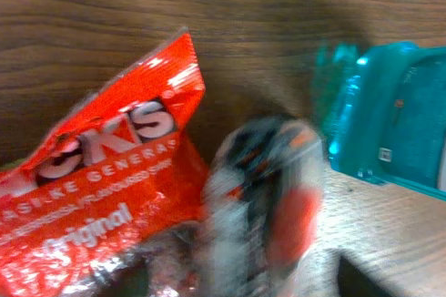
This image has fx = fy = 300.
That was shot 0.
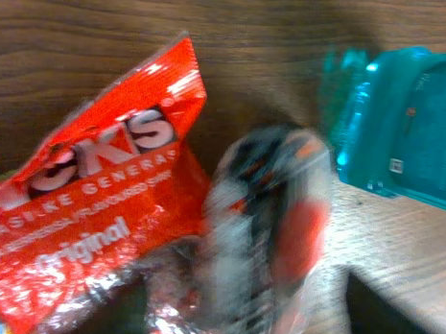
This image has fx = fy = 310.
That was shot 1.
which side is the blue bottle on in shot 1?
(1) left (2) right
(2)

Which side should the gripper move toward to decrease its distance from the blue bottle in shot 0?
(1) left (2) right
(2)

